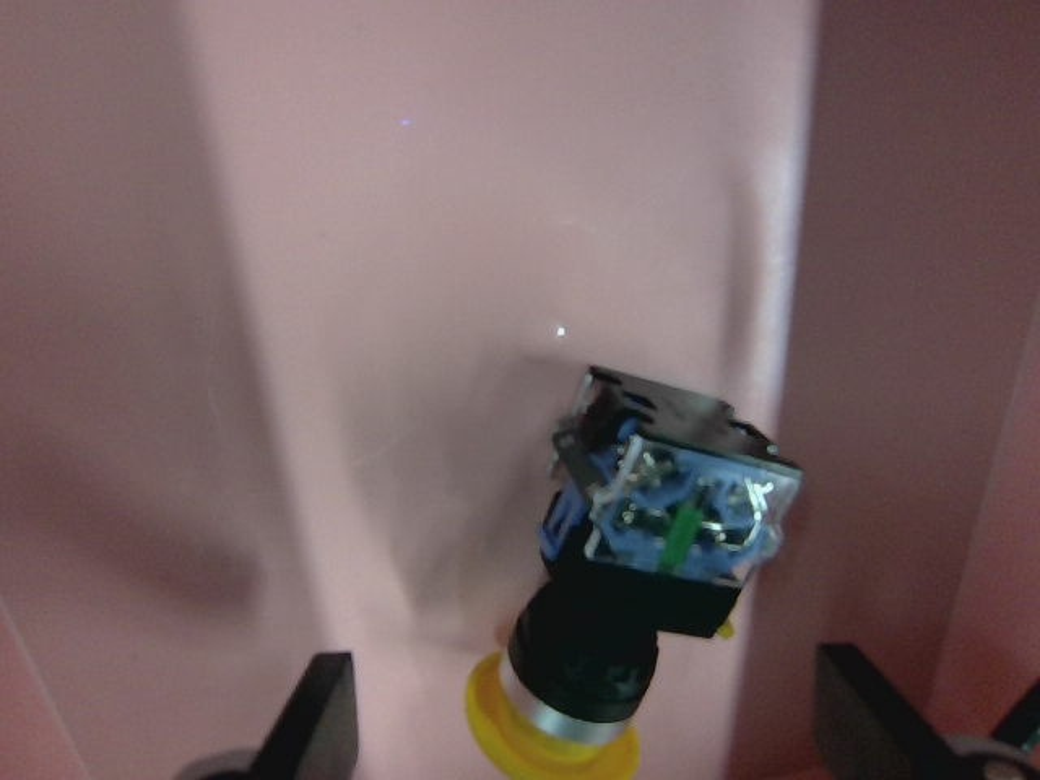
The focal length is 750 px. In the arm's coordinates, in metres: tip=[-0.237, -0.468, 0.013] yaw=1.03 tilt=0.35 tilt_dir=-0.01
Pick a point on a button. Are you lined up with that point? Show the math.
Button: at (667, 545)
Going straight down, the gripper lands at: (579, 664)
Error right in the picture ≈ 0.010 m
Error up in the picture ≈ 0.041 m
Picture right, in the arm's axes = (cos(yaw), sin(yaw)) = (cos(1.03), sin(1.03)) = (0.515, 0.857)
Picture up, in the arm's axes = (-sin(yaw), cos(yaw)) = (-0.857, 0.515)
Move = error right * picture right + error up * picture up = 0.010 * (0.515, 0.857) + 0.041 * (-0.857, 0.515) = (-0.030, 0.030) m
Target = tip + move = (-0.237, -0.468) + (-0.030, 0.030) = (-0.267, -0.438) m
Length of the move = sqrt((-0.030)^2 + 0.030^2) = 0.042 m
Lined up (within 0.02 m)? 0.042 >= 0.02, so no
